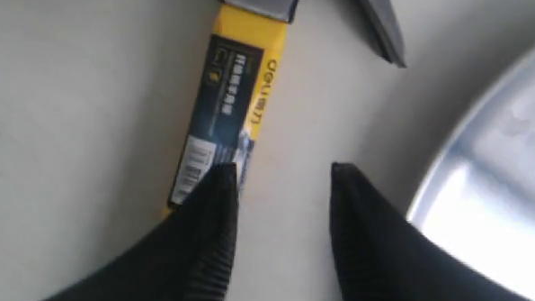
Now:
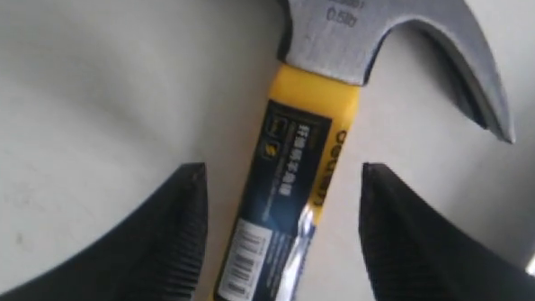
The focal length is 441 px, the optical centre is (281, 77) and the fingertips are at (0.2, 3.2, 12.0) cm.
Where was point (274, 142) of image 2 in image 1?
[217, 69]
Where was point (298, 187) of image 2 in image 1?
[238, 107]
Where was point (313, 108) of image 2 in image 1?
[248, 40]
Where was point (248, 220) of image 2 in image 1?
[196, 136]
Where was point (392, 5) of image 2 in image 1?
out of view
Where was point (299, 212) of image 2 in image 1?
[239, 128]
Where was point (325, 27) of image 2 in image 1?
out of view
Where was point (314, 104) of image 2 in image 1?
[249, 36]
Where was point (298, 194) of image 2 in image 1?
[238, 113]
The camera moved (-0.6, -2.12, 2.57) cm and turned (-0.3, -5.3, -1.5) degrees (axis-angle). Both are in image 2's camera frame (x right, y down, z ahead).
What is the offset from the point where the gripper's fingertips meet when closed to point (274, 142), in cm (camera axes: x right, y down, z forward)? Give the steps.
Same point in image 1: (217, 69)
Lens distortion: small
Corrected for the turn = (217, 69) rotated by (0.3, 5.3, 1.5) degrees = (258, 66)
Parallax in y = 66 - 142 = -76 px
Pixels from centre = 66 - 77 = -11 px
Depth = (focal length × move down - pixels from centre × move ahead) / parallax = (441 × (-2.12) - (-11) × 2.57) / (-76) = (-934.92 - (-28.27)) / (-76) = -906.65 / (-76) = 11.9 cm
Right of the camera = (x - centre x) × depth / focal length = (274 - 281) × 11.9 / 441 = -0.2 cm
Down from the camera = (y - centre y) × depth / focal length = (142 - 77) × 11.9 / 441 = 1.8 cm
From the fingertips = (right, down, depth) - fingertips = (-0.2, 1.8, 11.9) - (0.2, 3.2, 12.0) = (-0.4, -1.4, -0.1) cm
If I closed now, would that point be between the fingertips? maybe
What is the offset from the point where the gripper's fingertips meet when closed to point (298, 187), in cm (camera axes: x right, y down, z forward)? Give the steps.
Same point in image 1: (238, 107)
Lens distortion: small
Corrected for the turn = (238, 107) rotated by (0.3, 5.3, 1.5) degrees = (278, 104)
Parallax in y = 104 - 187 = -83 px
Pixels from centre = 104 - 77 = 27 px
Depth = (focal length × move down - pixels from centre × move ahead) / parallax = (441 × (-2.12) - 27 × 2.57) / (-83) = (-934.92 - 69.39) / (-83) = -1004.31 / (-83) = 12.1 cm
Right of the camera = (x - centre x) × depth / focal length = (298 - 281) × 12.1 / 441 = 0.5 cm
Down from the camera = (y - centre y) × depth / focal length = (187 - 77) × 12.1 / 441 = 3.0 cm
From the fingertips = (right, down, depth) - fingertips = (0.5, 3.0, 12.1) - (0.2, 3.2, 12.0) = (0.3, -0.2, 0.1) cm
If I closed now, would that point be between the fingertips? yes
